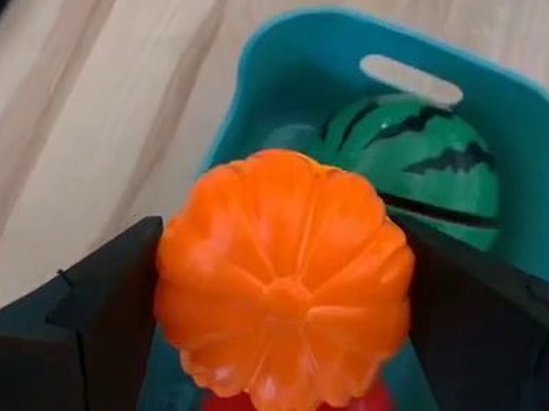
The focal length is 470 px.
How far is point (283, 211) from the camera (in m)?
0.084
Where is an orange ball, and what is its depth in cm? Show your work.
Position in the image: (287, 255)
Endpoints: (159, 273), (407, 288)
Size in pixels = √((407 − 159)² + (288 − 273)²) = 248 px
Real size ≈ 4.5 cm
Depth = focal length × real size / size in pixels = 470 × 4.5 / 248 = 8.5 cm
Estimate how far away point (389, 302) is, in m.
0.082
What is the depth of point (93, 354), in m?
0.062
